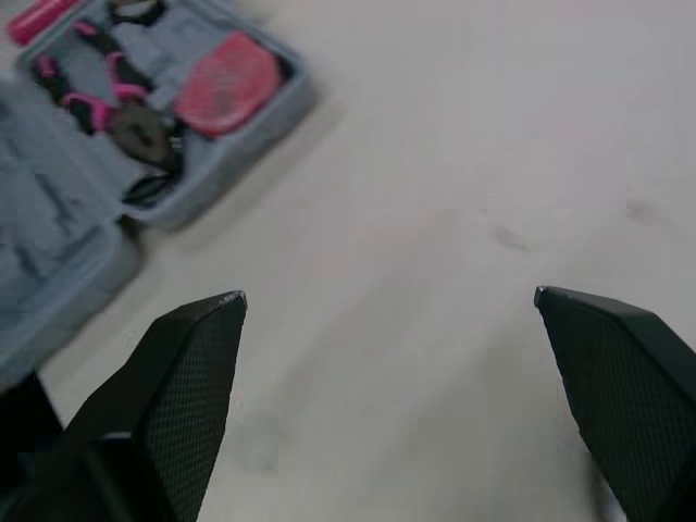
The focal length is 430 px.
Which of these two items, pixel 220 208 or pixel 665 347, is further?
pixel 220 208

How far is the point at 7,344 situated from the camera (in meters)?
0.214

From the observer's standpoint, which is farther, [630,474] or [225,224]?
[225,224]

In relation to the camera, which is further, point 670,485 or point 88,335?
point 88,335

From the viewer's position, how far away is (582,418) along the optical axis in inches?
3.29

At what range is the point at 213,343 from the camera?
79 millimetres

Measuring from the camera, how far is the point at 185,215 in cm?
22.5

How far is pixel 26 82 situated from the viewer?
291 millimetres

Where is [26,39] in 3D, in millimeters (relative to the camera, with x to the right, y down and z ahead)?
(-244, -167, 317)

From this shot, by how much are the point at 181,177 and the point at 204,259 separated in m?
0.051

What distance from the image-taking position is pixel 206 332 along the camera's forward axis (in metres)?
0.076

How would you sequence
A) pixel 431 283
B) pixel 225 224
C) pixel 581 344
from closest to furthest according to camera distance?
pixel 581 344, pixel 431 283, pixel 225 224

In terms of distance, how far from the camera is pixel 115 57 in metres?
0.273

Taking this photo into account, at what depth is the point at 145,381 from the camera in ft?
0.198

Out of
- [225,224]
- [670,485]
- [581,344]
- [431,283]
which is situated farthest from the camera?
[225,224]

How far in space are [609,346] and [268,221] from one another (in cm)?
17.7

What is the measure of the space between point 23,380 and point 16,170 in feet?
0.456

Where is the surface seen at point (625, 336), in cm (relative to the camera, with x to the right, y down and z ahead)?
(4.5, 1.2, 6.9)

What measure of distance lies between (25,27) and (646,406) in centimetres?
42.7

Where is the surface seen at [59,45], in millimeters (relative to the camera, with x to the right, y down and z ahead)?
(-211, -156, 304)

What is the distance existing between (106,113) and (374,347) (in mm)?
214

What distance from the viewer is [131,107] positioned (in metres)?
0.254
